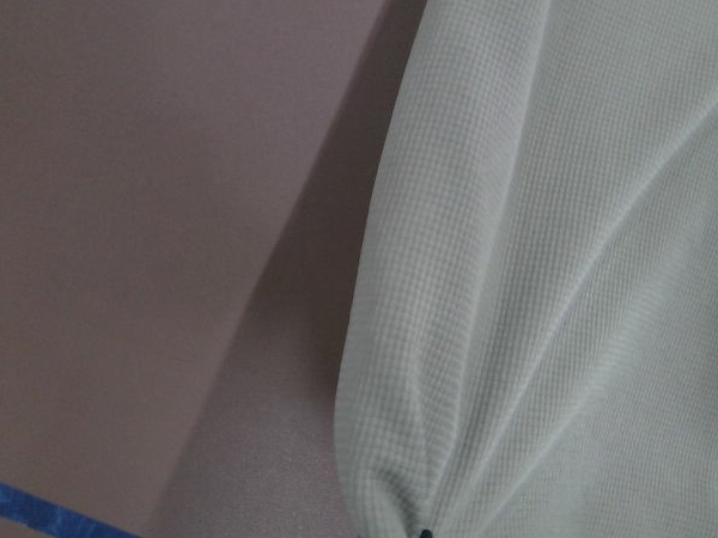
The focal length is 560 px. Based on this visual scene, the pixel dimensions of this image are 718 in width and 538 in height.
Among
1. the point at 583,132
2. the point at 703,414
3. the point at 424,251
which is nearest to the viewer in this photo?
the point at 424,251

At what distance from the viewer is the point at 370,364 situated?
6.02 inches

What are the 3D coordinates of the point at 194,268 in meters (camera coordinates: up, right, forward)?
(0.000, -0.055, 0.186)

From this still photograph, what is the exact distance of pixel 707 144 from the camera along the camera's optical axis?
224mm

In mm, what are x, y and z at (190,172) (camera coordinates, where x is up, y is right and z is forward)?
(32, -56, 184)

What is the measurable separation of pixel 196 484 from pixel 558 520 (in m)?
0.13

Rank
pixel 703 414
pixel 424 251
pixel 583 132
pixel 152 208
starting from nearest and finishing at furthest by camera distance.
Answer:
pixel 424 251 < pixel 152 208 < pixel 583 132 < pixel 703 414

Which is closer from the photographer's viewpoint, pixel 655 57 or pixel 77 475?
pixel 77 475

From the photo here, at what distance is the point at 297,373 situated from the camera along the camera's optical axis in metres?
0.20

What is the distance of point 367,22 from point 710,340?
0.616 feet

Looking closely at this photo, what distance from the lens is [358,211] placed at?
0.649 feet

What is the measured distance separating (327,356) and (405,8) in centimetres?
12.7

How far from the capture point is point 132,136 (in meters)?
0.18

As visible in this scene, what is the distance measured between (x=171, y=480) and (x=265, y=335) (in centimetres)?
5.7

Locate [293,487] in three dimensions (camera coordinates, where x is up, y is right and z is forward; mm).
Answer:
(-77, -23, 196)

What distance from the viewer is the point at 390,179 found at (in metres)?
0.17

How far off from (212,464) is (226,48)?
0.14 meters

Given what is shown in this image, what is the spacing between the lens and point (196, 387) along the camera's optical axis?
188mm

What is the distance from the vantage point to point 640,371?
221mm

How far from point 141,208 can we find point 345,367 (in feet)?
0.28

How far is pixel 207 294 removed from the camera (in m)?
0.19

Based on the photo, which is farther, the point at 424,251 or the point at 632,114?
the point at 632,114

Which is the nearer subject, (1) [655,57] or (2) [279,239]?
(2) [279,239]
